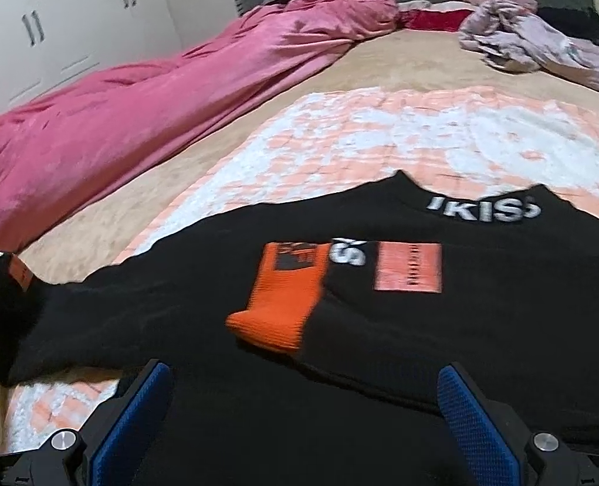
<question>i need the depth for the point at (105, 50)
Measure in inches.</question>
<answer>75.3 inches</answer>
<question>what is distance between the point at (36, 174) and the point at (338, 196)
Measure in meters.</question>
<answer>0.510 meters</answer>
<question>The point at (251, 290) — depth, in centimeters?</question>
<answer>25.0 centimeters</answer>
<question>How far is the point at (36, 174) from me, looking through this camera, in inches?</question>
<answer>18.8 inches</answer>
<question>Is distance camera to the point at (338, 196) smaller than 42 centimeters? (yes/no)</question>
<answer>Yes</answer>
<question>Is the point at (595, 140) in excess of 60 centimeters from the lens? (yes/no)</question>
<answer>No</answer>
